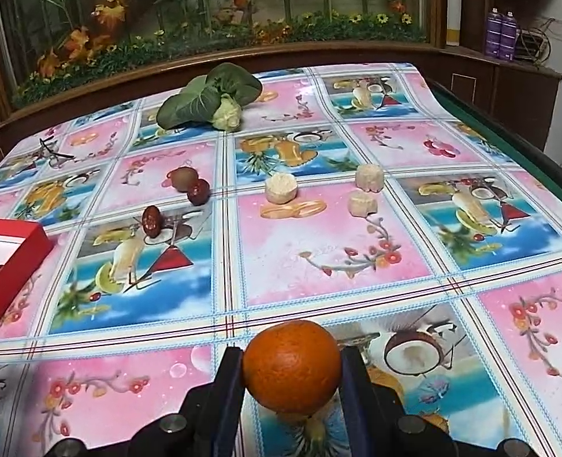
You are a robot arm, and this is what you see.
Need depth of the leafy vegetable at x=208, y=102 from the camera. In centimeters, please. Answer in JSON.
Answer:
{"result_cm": 41.2}
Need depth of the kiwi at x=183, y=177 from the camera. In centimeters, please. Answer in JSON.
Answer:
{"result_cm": 30.4}
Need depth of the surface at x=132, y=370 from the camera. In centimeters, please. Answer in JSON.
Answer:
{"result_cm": 17.0}
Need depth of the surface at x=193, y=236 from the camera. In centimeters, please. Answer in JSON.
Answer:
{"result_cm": 26.1}
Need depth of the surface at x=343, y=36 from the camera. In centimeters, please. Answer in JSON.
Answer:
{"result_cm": 115.6}
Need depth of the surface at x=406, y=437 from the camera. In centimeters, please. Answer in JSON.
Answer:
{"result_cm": 6.6}
